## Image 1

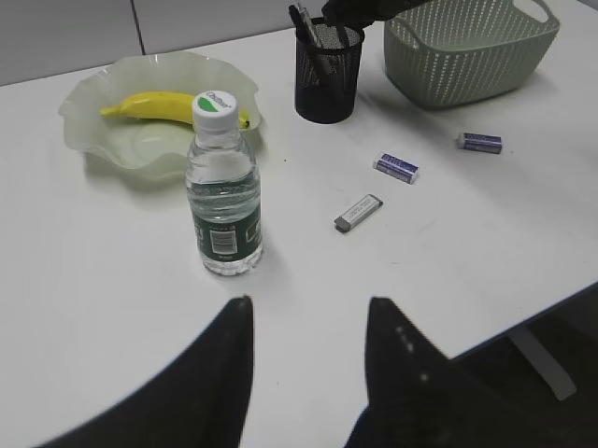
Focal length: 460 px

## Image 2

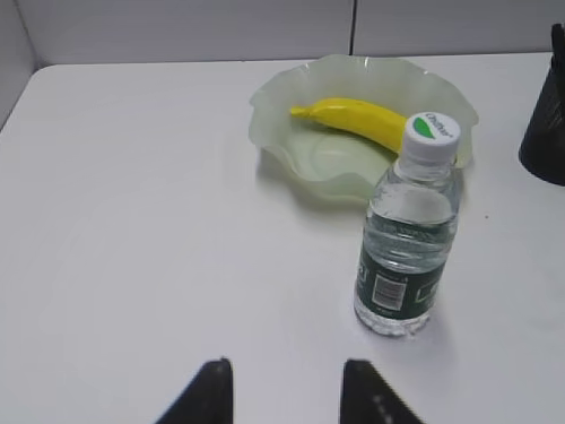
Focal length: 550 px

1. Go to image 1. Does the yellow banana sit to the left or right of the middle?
left
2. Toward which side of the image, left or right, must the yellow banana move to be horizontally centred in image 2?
left
